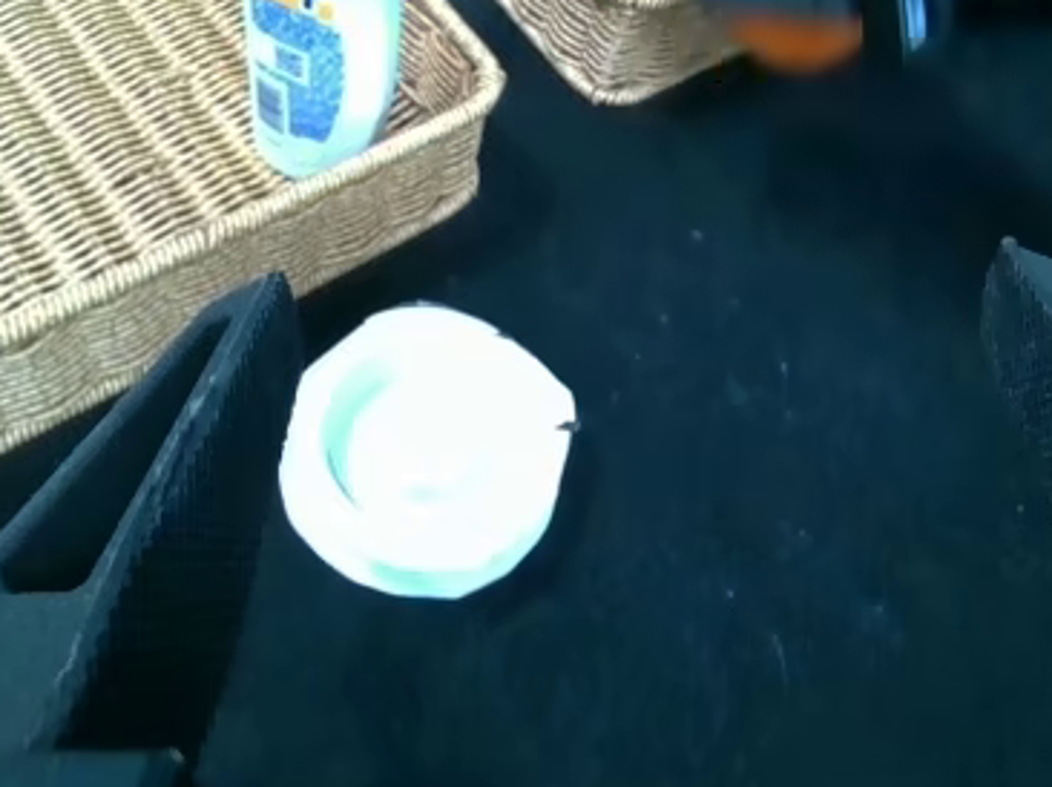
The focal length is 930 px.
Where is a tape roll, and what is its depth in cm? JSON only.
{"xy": [429, 446], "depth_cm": 34.0}
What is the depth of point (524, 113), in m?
0.459
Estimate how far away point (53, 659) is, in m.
0.068
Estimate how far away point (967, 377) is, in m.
0.430
